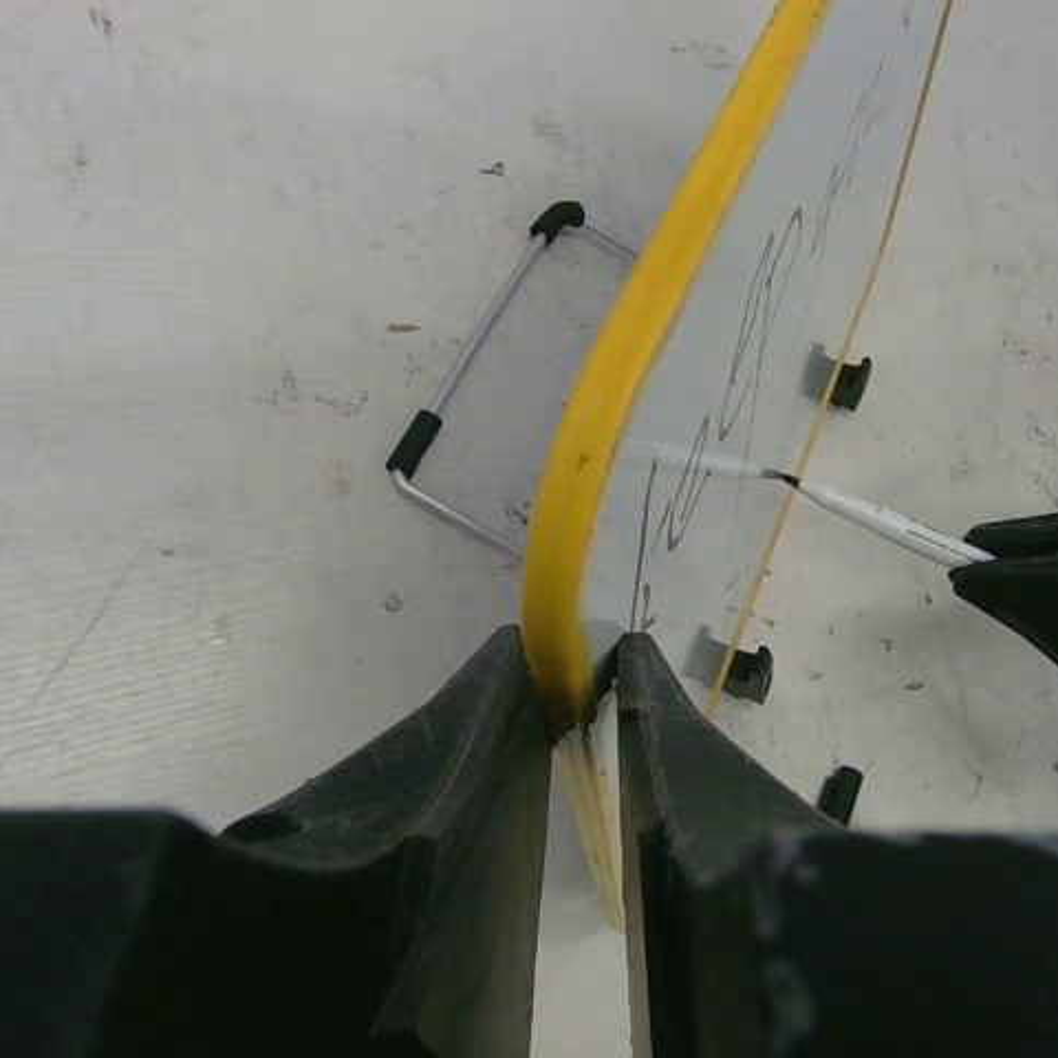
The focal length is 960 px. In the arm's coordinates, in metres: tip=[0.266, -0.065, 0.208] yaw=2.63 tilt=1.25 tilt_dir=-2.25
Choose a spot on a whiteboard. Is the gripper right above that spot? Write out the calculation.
Whiteboard: at (618, 483)
Where the gripper would land: (576, 649)
Gap right in the image ≈ -0.017 m (as if seen from straight overhead; perspective puts the point's pixel right of the landing spot)
Gap up in the image ≈ 0.008 m
Image right, in the arm's axes = (cos(yaw), sin(yaw)) = (cos(2.63), sin(2.63)) = (-0.872, 0.490)
Image up, in the arm's axes = (-sin(yaw), cos(yaw)) = (-0.490, -0.872)
Move = gap right * image right + gap up * image up = -0.017 * (-0.872, 0.490) + 0.008 * (-0.490, -0.872) = (0.011, -0.015) m
Target = tip + move = (0.266, -0.065) + (0.011, -0.015) = (0.277, -0.080) m
Length of the move = sqrt(0.011^2 + (-0.015)^2) = 0.019 m
Lined up (within 0.02 m)? 0.019 < 0.02, so yes
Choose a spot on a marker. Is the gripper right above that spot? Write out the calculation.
Marker: at (942, 549)
Where the gripper would land: (576, 649)
Gap right in the image ≈ 0.183 m
Gap up in the image ≈ 0.072 m
Image right, in the arm's axes = (cos(yaw), sin(yaw)) = (cos(2.63), sin(2.63)) = (-0.872, 0.490)
Image up, in the arm's axes = (-sin(yaw), cos(yaw)) = (-0.490, -0.872)
Move = gap right * image right + gap up * image up = 0.183 * (-0.872, 0.490) + 0.072 * (-0.490, -0.872) = (-0.195, 0.027) m
Target = tip + move = (0.266, -0.065) + (-0.195, 0.027) = (0.071, -0.038) m
Length of the move = sqrt((-0.195)^2 + 0.027^2) = 0.197 m
Lined up (within 0.02 m)? 0.197 >= 0.02, so no
